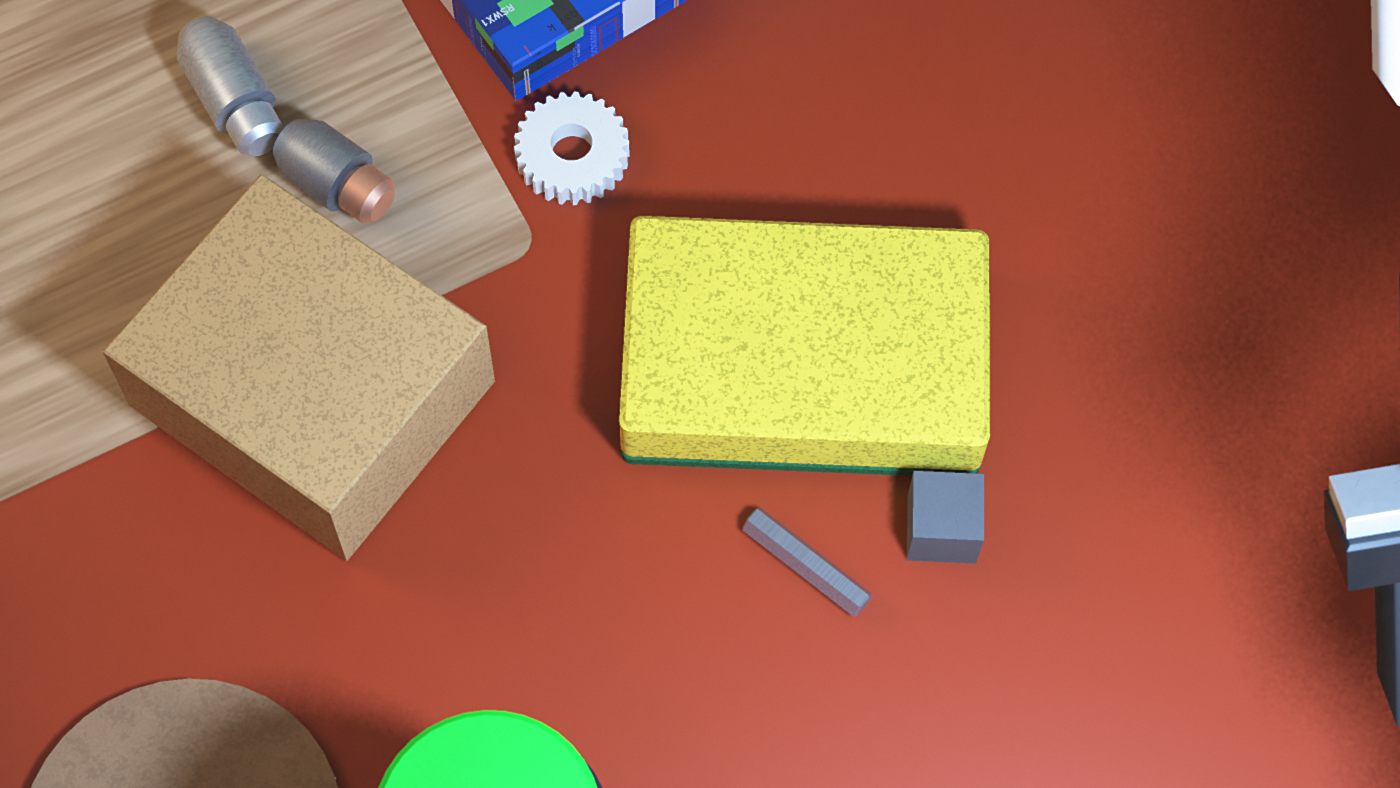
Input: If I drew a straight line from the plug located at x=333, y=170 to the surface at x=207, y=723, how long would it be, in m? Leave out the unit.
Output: 0.183
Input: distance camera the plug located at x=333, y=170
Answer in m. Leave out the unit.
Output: 0.836
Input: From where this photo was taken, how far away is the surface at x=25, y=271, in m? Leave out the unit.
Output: 0.846
